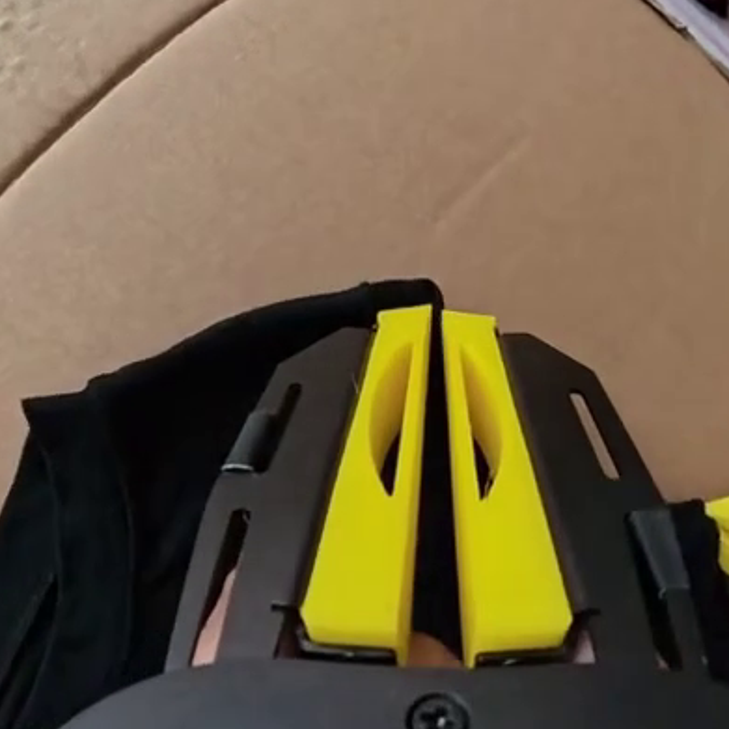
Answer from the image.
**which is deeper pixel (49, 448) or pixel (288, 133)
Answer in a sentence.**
Pixel (288, 133) is farther.

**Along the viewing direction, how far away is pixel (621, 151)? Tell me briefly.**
Roughly 11.9 inches.

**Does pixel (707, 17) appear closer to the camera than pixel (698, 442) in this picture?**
No

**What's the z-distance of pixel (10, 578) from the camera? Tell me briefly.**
About 7.4 inches.

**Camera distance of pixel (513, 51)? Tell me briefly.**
Roughly 11.5 inches.

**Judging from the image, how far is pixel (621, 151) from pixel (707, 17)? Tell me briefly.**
Looks like 12.0 inches.

